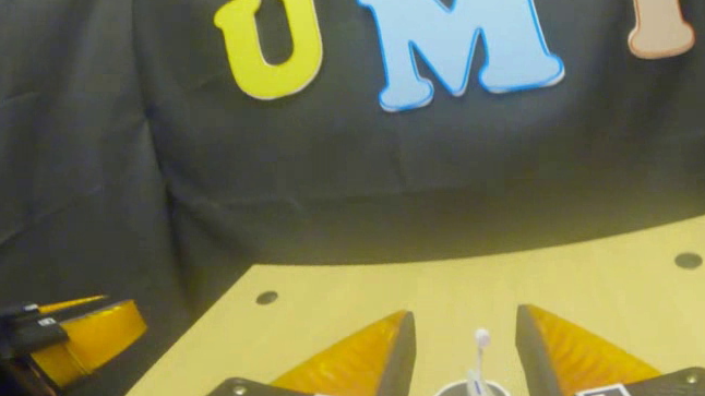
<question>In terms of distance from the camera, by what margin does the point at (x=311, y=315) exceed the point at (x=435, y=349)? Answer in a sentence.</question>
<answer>The point at (x=311, y=315) is 0.193 m farther back.</answer>
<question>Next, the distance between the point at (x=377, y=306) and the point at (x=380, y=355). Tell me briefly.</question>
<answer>Straight line: 0.591 m.</answer>
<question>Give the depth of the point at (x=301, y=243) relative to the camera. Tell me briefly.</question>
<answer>About 0.839 m.</answer>
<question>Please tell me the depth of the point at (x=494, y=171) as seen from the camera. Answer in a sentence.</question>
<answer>The point at (x=494, y=171) sits about 0.599 m away.</answer>
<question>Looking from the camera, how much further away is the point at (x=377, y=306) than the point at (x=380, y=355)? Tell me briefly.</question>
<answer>Around 0.562 m, I think.</answer>
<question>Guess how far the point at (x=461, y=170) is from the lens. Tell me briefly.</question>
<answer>Looks like 0.622 m.</answer>
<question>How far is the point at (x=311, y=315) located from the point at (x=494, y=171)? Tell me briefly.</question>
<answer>Around 0.497 m.</answer>
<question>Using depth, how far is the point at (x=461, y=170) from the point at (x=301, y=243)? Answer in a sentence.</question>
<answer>I get 0.430 m.</answer>
